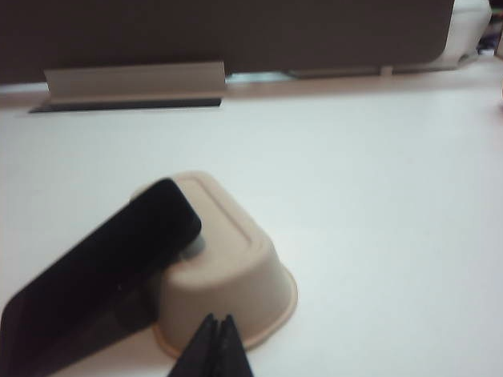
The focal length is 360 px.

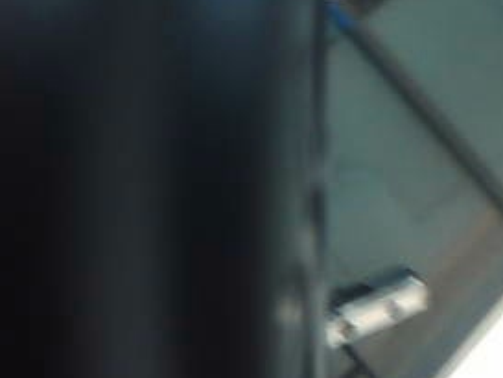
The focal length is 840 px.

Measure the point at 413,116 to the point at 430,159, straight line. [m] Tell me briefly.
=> approx 0.180 m
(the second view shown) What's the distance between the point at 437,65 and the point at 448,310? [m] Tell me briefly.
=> ~0.961 m
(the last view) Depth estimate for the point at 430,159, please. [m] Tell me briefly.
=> 3.247 m.
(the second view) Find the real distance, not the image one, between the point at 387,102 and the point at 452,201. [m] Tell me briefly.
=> Straight line: 0.468 m.
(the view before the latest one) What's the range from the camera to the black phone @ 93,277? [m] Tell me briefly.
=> Estimated at 0.260 m.
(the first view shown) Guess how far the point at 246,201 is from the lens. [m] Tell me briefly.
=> Somewhere near 0.395 m.
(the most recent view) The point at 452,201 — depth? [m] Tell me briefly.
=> Roughly 3.251 m from the viewpoint.
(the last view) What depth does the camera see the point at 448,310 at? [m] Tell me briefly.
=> Roughly 3.241 m from the viewpoint.
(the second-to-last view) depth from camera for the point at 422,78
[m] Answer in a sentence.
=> Its depth is about 0.691 m.
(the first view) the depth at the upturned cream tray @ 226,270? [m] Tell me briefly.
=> Somewhere near 0.242 m.
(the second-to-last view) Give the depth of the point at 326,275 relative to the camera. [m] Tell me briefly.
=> About 0.298 m.
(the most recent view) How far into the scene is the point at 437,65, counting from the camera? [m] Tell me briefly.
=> 3.252 m or so.
